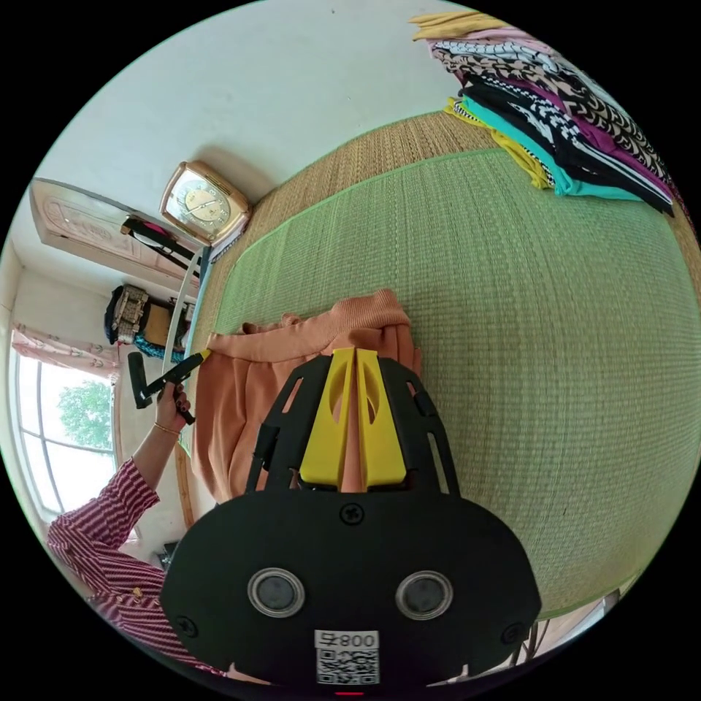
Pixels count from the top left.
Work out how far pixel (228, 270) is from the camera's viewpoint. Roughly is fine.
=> about 580 millimeters
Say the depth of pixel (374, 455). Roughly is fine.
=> about 66 millimeters
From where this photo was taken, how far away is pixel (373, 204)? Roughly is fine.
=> about 281 millimeters
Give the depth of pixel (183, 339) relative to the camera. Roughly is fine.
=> about 1599 millimeters
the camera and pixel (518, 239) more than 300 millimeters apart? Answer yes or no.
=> no
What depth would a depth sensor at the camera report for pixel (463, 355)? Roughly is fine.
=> about 182 millimeters
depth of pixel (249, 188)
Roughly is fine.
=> about 519 millimeters
